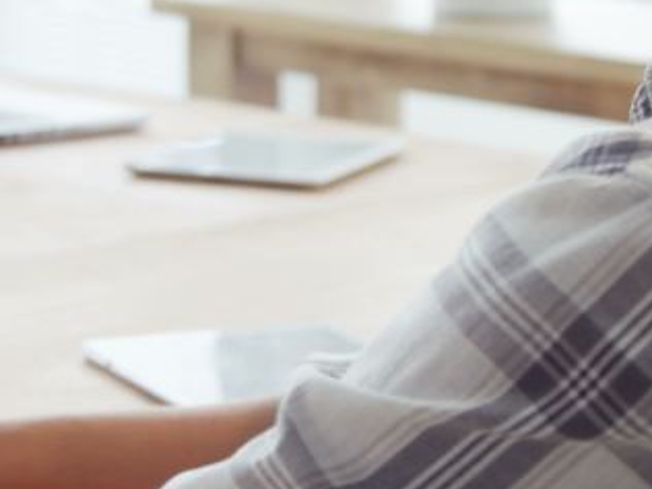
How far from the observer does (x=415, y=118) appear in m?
4.39

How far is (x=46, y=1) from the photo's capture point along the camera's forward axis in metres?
4.71

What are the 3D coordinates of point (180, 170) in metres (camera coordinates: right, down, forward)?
(-0.14, -0.07, 2.14)

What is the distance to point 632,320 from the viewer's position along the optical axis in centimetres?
77

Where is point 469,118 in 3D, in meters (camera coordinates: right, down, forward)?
(0.27, -0.24, 4.31)

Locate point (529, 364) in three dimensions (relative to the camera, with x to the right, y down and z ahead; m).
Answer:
(0.07, 0.04, 0.78)

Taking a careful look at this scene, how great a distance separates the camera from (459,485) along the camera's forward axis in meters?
0.79

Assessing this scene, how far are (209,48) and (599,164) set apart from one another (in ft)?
8.22

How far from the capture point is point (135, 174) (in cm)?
215

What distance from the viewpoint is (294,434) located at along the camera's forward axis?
826 mm

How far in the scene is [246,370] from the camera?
4.79ft

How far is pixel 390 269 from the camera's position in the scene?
177 centimetres

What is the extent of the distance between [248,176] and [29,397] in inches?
28.0

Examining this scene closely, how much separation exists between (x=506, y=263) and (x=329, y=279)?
93cm

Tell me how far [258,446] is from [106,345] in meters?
0.68

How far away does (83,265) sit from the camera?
5.83 ft
